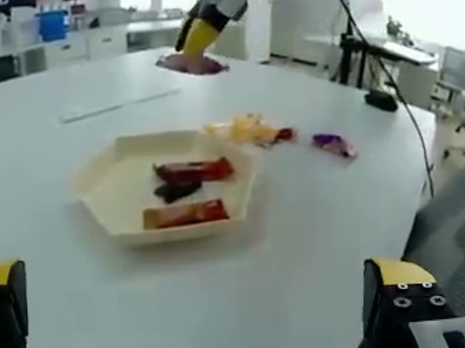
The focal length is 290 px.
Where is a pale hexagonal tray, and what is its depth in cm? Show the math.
Position in the image: (117, 182)
Edges: (80, 197), (254, 175)
Size in the image = sqrt((254 - 80)^2 + (197 - 175)^2) = 175 px
True size ≈ 20.7 cm
Depth = focal length * true size / size in the image = 290 * 20.7 / 175 = 34.3 cm
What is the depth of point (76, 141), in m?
0.47
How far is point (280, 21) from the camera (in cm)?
459.6
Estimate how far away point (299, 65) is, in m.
4.55
